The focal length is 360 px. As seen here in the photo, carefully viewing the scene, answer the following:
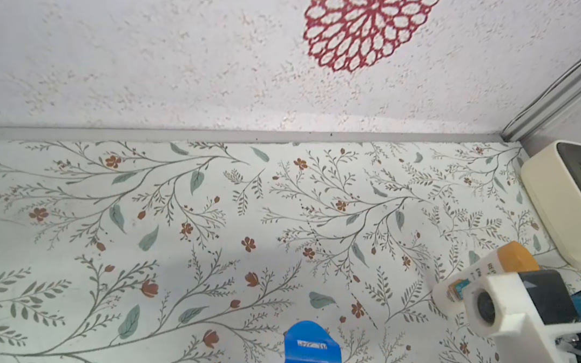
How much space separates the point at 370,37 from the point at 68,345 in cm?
44.9

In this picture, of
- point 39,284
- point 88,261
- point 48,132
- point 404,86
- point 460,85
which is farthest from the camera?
point 460,85

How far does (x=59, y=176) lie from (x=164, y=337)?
0.622 ft

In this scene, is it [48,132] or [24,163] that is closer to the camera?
[24,163]

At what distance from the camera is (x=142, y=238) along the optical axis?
353 millimetres

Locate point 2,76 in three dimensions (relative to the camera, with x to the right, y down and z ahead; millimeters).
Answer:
(-269, -90, 330)

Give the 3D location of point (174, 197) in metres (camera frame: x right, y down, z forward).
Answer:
(-0.130, 0.018, 0.393)

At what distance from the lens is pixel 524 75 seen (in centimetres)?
66.1

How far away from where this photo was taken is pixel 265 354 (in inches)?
13.08

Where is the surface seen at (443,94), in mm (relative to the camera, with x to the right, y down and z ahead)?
(241, -127, 621)

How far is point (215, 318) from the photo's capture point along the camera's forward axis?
0.33m

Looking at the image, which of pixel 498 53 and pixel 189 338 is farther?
pixel 498 53

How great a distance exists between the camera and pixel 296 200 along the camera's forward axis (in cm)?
45.4

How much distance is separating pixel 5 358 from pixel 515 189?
0.73m

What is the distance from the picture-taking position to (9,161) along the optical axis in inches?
13.66

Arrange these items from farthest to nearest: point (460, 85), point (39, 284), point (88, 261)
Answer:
point (460, 85) > point (88, 261) > point (39, 284)

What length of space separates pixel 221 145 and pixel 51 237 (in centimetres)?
21.5

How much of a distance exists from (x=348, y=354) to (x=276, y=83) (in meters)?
0.31

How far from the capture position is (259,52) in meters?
0.42

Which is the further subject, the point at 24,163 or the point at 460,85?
the point at 460,85

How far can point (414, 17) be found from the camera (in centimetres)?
47.6

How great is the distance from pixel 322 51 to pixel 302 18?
55 millimetres

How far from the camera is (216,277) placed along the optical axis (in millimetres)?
358
